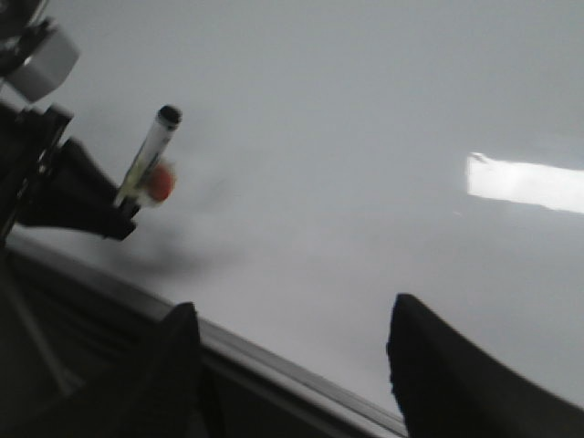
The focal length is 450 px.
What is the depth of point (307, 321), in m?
0.356
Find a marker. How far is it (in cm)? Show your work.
Location: (167, 120)
Opposite edges: (138, 153), (157, 163)
Size in the image = √((157 − 138)² + (163 − 153)²) = 21 px
Actual size ≈ 1.5 cm
Depth = focal length × actual size ÷ size in the image = 450 × 1.5 ÷ 21 = 32.1 cm
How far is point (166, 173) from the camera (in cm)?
34.3
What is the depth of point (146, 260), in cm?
44.4
